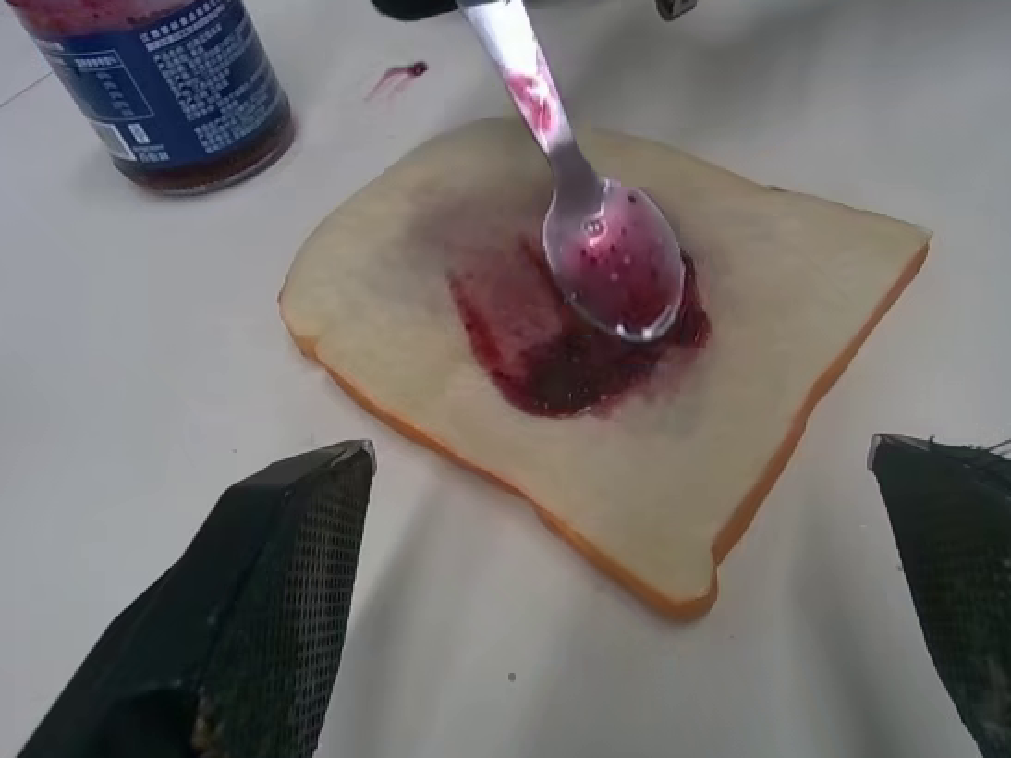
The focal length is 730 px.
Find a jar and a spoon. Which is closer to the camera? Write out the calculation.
Jar: at (145, 32), depth ~ 18.6 cm
Spoon: at (612, 250), depth ~ 15.7 cm
Comparison: 15.7 < 18.6
Closer to the camera: spoon
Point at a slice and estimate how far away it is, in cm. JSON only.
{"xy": [416, 293], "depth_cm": 17.0}
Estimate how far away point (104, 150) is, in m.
0.249
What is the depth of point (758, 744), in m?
0.115
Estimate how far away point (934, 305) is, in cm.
16.6
